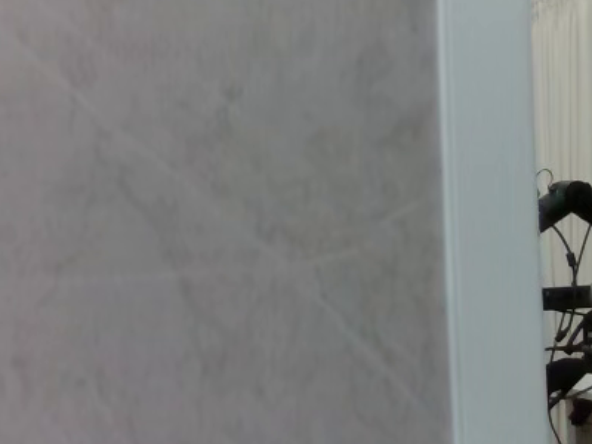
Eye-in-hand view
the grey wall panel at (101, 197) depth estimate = 50.1 centimeters
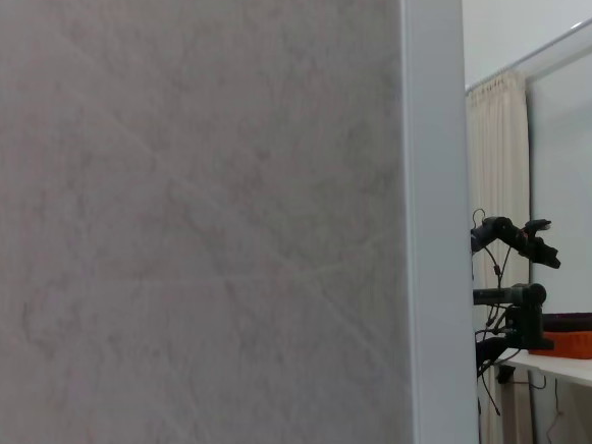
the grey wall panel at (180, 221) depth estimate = 50.9 centimeters
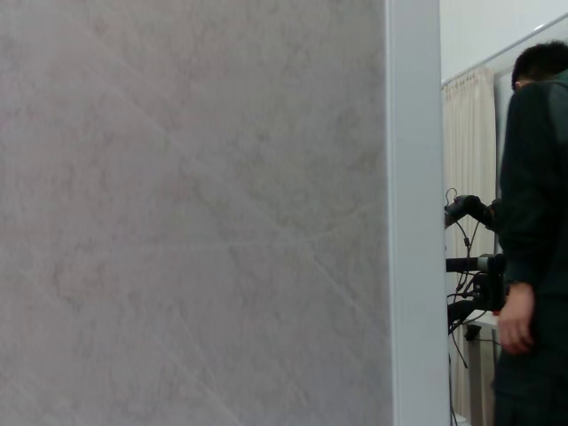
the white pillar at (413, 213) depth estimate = 54.4 centimeters
